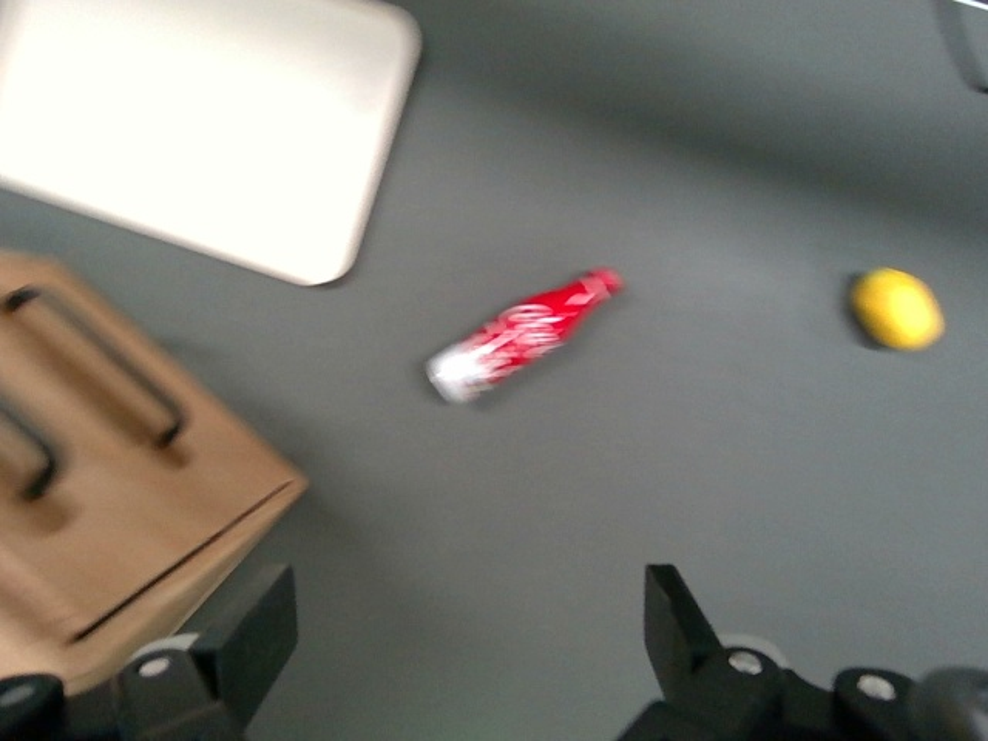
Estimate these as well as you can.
The handle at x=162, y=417 gets reached by a sideways scan starting at the image centre if the scan goes which way, left or right?
a. left
b. right

a

For the handle to be kept by the crop, which half of the frame should be trimmed off, right or left?
a. right
b. left

a

